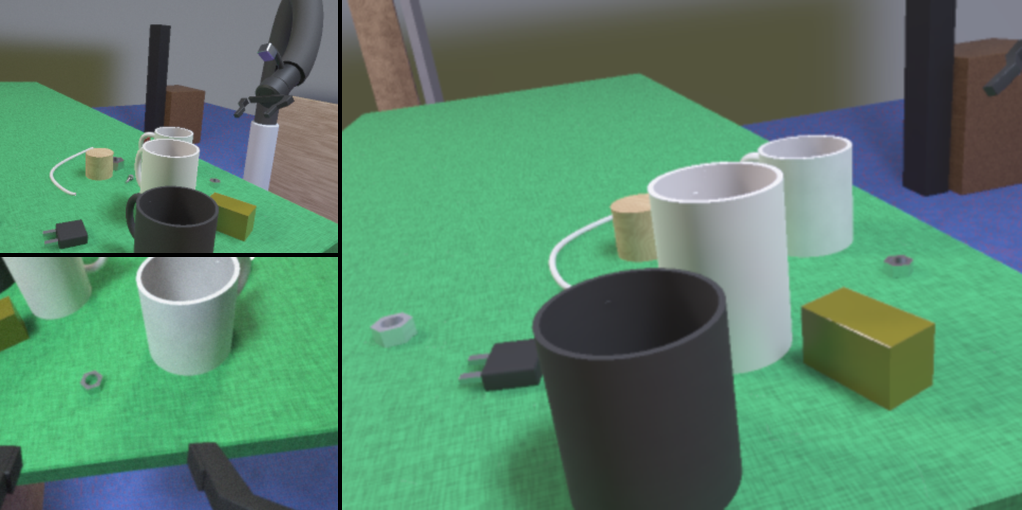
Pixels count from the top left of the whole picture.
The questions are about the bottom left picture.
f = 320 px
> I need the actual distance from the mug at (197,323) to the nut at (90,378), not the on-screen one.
4.5 inches
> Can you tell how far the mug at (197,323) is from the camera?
9.6 inches
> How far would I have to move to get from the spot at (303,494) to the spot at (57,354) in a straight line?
40.0 inches
